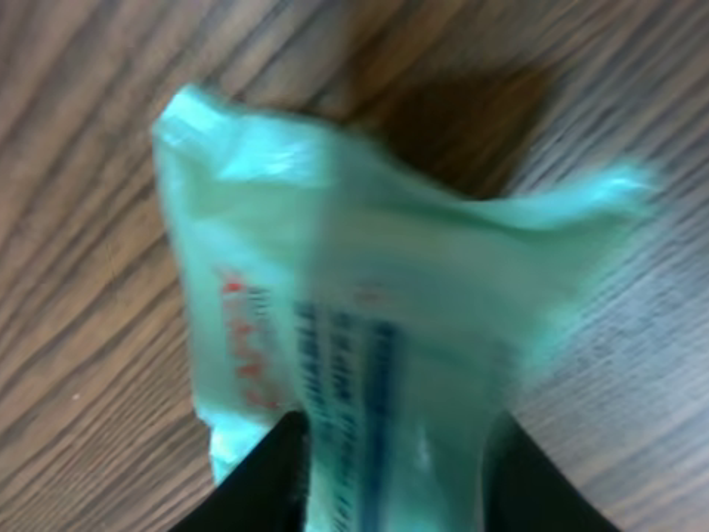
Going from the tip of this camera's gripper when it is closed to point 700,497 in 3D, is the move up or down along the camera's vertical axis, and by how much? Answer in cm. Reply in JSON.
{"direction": "down", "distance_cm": 3.6}

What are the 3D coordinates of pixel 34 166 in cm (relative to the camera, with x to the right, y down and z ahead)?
(-6.7, -2.1, 10.5)

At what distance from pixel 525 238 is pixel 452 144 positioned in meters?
0.02

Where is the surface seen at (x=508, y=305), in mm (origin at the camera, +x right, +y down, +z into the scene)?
(33, 8, 101)

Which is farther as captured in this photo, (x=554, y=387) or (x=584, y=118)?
(x=554, y=387)

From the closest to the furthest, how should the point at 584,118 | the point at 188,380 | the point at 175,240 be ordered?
1. the point at 584,118
2. the point at 175,240
3. the point at 188,380

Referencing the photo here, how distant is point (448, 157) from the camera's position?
9.3 cm

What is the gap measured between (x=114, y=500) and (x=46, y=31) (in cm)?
14.2

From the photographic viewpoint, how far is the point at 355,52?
0.09m

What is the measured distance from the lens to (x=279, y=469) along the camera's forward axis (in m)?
0.08

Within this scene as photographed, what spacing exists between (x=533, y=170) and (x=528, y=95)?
0.01 m

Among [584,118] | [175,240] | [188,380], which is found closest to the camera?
[584,118]

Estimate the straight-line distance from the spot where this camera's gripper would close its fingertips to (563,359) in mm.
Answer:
51

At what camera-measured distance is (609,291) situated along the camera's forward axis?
0.10 meters

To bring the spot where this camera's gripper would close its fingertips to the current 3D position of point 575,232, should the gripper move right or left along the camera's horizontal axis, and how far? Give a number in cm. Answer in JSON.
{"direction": "right", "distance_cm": 3.9}

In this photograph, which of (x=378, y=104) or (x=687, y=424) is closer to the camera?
(x=378, y=104)

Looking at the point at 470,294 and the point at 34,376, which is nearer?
the point at 470,294

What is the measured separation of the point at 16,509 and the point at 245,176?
15.6cm

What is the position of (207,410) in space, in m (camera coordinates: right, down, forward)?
(-0.040, 0.040, 0.136)

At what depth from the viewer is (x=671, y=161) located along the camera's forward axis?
88mm

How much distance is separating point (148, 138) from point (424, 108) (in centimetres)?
5.5

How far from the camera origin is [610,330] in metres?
0.11

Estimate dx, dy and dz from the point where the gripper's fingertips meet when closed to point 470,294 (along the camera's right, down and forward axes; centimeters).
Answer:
(1.8, -2.8, 0.2)

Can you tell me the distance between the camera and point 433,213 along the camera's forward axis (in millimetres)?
94

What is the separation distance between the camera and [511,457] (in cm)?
7.4

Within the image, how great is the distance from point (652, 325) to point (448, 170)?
2.44 inches

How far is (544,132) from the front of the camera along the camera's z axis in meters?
0.09
